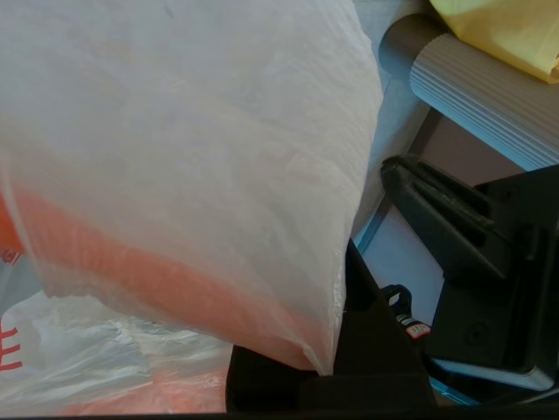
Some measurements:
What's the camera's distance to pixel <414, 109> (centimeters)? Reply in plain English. The z-distance from the camera to pixel <414, 109> is 113.0 centimeters.
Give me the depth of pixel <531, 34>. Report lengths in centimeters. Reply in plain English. Along the camera's viewing axis, pixel <531, 34> is 61.3 centimeters out.
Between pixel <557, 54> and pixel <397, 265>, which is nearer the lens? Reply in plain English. Comparing pixel <397, 265> and pixel <557, 54>, the smaller distance from the camera belongs to pixel <557, 54>.
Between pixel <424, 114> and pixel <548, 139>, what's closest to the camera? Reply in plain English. Looking at pixel <424, 114> and pixel <548, 139>, the camera sits closer to pixel <548, 139>.
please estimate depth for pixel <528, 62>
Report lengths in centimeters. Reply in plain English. The estimated depth of pixel <528, 62> from the camera is 65.0 centimeters.
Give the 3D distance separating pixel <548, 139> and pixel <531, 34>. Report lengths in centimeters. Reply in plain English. Taking depth into account, pixel <548, 139> and pixel <531, 34> are 16.9 centimeters apart.
